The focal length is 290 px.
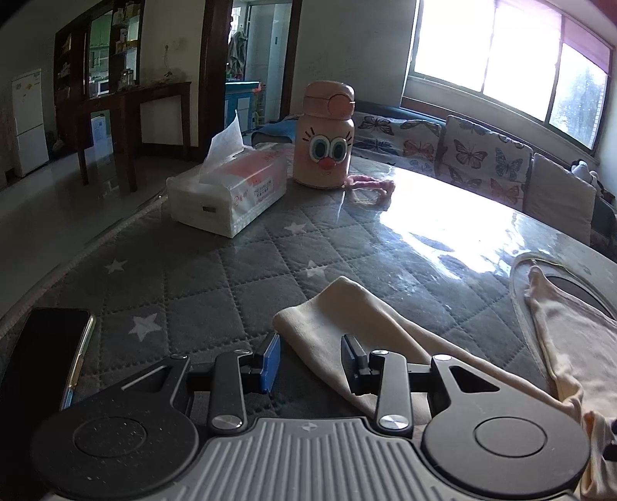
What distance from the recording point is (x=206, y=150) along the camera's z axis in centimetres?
234.1

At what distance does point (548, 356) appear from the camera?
0.616ft

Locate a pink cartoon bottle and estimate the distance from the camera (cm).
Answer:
(326, 139), 34.5 cm

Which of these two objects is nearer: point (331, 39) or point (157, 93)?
point (331, 39)

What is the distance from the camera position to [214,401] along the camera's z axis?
0.068 m

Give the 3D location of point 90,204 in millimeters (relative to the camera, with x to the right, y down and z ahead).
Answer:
(-1697, -514, 1687)

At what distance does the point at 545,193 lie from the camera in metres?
1.334

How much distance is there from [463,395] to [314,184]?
35.8cm

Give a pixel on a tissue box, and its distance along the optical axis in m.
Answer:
(228, 189), 0.243 m

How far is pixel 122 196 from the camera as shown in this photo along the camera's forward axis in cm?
179.6

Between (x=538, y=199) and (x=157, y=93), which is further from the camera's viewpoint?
(x=157, y=93)

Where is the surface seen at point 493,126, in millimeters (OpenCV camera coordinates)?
(1532, -1217, 1828)

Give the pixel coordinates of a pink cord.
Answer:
(370, 185)

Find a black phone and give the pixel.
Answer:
[42, 366]

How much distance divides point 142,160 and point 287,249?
2.946 metres

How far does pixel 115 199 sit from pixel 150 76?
1345 mm

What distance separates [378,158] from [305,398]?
1537 millimetres

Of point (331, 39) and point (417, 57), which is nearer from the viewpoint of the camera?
point (331, 39)

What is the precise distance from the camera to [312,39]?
4.978 feet

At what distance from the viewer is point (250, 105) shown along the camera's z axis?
10.085 feet

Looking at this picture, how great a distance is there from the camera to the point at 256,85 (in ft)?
9.738
